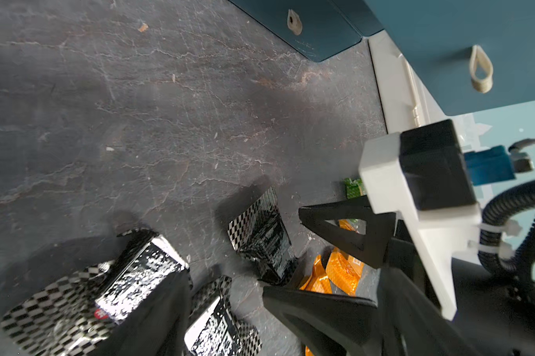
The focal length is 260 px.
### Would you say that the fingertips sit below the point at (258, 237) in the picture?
Yes.

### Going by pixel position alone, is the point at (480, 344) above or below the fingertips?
Below.

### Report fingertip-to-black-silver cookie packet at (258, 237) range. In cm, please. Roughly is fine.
~12 cm.

